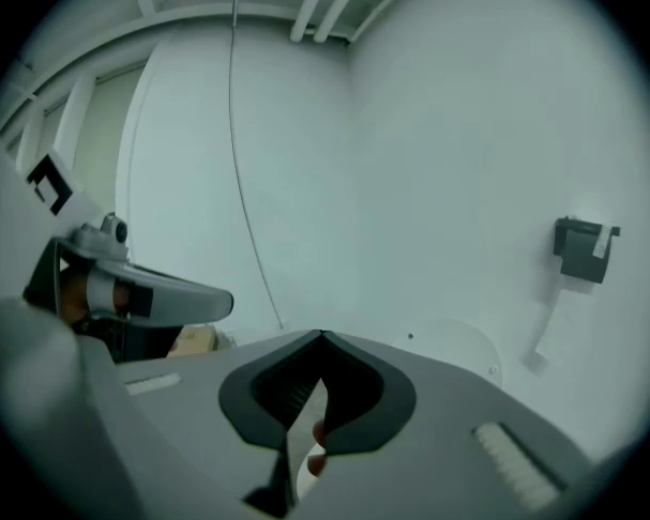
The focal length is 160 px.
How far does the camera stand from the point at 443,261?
569 millimetres

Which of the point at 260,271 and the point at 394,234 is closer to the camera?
the point at 394,234

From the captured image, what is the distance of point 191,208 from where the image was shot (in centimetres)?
69.7

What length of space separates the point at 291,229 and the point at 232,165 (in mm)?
496

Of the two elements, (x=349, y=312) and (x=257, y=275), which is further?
(x=349, y=312)

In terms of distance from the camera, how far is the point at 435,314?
0.621 metres

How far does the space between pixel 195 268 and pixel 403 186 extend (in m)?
1.168

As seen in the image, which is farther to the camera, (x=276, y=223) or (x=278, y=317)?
(x=278, y=317)

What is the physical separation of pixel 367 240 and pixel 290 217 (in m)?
0.501

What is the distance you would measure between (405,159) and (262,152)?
76.0 cm

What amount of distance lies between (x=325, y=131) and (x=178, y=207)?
0.988 m

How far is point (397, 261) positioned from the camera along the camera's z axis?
80.4 centimetres

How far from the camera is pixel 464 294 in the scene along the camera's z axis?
19.59 inches

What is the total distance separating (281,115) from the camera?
761mm

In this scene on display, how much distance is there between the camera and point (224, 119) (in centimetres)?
65.3

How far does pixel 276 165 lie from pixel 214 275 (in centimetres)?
71.8

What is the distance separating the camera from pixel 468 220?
454 millimetres

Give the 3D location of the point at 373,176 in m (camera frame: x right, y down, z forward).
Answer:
(0.287, -0.499, 0.872)

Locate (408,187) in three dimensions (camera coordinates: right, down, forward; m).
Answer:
(0.393, -0.339, 0.672)

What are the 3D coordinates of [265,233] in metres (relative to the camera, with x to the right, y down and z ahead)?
(-0.339, -0.147, 0.875)

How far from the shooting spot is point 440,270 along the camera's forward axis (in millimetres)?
587
